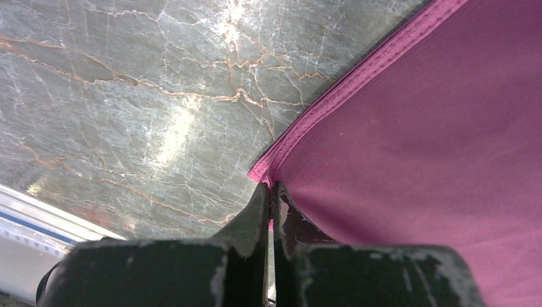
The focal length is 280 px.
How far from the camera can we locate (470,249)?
182 millimetres

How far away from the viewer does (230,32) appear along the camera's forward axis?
0.374 ft

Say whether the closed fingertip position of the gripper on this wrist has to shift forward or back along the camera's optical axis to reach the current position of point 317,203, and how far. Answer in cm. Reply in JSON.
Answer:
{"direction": "forward", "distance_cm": 2.5}

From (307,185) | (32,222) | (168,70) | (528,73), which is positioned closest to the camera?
(528,73)

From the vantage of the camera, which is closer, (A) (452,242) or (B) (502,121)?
(B) (502,121)

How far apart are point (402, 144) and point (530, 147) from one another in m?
0.055

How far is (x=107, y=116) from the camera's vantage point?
6.33 inches

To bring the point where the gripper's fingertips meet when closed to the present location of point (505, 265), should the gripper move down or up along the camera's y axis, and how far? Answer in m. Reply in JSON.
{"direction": "down", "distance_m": 0.058}

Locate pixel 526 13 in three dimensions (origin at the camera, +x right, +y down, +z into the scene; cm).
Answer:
(8.4, -4.7, 9.2)

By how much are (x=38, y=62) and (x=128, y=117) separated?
5.0cm

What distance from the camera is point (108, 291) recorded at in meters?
0.030

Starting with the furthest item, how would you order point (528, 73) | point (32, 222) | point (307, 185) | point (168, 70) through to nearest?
point (32, 222) → point (307, 185) → point (168, 70) → point (528, 73)

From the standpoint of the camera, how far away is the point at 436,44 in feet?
0.337

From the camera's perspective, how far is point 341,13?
102mm

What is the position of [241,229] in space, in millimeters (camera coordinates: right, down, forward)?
(-10, 23, 85)

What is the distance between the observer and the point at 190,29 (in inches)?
4.57

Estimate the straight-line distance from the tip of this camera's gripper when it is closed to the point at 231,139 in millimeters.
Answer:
36

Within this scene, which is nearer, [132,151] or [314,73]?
[314,73]

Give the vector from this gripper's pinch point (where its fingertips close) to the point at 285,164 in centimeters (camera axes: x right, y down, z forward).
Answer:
(0.8, -1.3, 0.8)

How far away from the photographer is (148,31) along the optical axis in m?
0.120

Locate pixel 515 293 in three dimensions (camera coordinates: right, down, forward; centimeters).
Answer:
(18.2, 10.5, 20.7)

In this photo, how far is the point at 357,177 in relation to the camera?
0.154 m

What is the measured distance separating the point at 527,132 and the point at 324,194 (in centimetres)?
10.0

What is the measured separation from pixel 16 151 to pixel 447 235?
0.309m

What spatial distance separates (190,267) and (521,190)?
0.176 meters

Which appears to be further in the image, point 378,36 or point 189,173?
point 189,173

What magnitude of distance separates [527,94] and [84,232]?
1.172 ft
